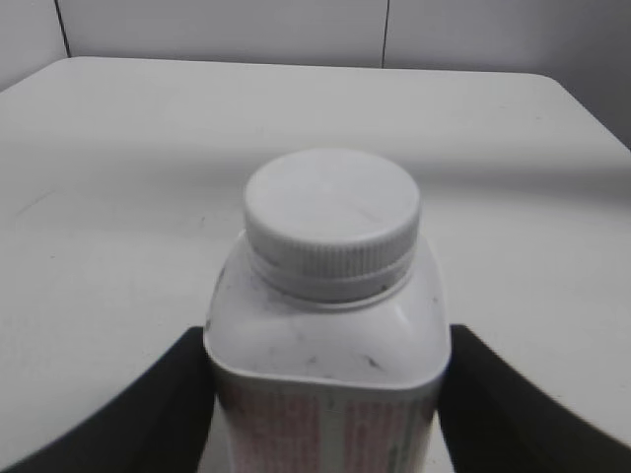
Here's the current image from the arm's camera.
Give the depth of the point at x=26, y=419 relative to the camera.
A: 20 centimetres B: 6 centimetres C: 10 centimetres D: 36 centimetres
-> A: 20 centimetres
The point at x=560, y=439 or the point at x=296, y=195: which one is farther away from the camera?
A: the point at x=560, y=439 B: the point at x=296, y=195
-> B: the point at x=296, y=195
What is the true 3D distance from the bottle at pixel x=327, y=374 to the cap at pixel x=332, y=222? No need to be exact.
-> 3 centimetres.
What is the distance between the camera and the bottle at pixel x=327, y=374?
A: 10 centimetres B: 5 centimetres C: 3 centimetres
-> A: 10 centimetres
Distance, the point at x=262, y=192 to the point at x=560, y=439?
A: 3 centimetres B: 7 centimetres
-> B: 7 centimetres
Is distance camera to the cap at pixel x=332, y=222 smaller than 6 centimetres?
A: No B: Yes
-> A: No
Tell me how far into the scene the point at x=90, y=59 sits, measured from the camera.
A: 587 centimetres B: 276 centimetres C: 61 centimetres D: 130 centimetres
-> C: 61 centimetres
What depth would a depth sensor at the camera report for the point at x=262, y=192?
A: 23 centimetres B: 10 centimetres C: 15 centimetres
-> B: 10 centimetres
